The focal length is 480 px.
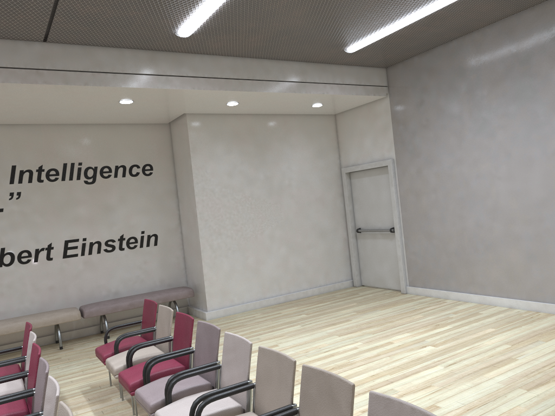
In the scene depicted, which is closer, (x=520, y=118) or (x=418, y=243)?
(x=520, y=118)

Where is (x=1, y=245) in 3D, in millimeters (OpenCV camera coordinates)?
(-4234, 564, 7385)

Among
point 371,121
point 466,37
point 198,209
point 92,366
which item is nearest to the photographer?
point 92,366

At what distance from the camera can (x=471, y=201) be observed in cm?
724

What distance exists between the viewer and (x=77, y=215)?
7.96 meters

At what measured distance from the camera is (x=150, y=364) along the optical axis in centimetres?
394

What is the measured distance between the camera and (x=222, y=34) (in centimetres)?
601

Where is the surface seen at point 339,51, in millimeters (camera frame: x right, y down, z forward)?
(923, -2354, 7215)

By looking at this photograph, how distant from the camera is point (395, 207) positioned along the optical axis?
8506 mm

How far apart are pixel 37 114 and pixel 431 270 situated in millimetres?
6608

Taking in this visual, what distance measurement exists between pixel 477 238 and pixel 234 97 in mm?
4223

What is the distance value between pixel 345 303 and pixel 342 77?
3.82 metres

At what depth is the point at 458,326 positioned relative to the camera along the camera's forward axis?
6.22m

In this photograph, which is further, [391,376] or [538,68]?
[538,68]

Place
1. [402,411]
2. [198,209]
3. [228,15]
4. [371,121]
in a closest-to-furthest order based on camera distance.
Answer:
[402,411], [228,15], [198,209], [371,121]

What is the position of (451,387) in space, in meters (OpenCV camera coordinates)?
(1.57, 1.62, 4.35)

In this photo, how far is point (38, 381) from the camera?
11.3 feet

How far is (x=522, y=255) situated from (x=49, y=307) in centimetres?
716

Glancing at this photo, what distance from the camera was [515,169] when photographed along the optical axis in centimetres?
660

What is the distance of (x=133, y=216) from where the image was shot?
8.43 metres

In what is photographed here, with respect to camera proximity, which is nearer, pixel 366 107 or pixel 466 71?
pixel 466 71

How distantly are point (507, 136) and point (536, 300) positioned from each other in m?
2.28

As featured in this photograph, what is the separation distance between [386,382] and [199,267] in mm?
4419
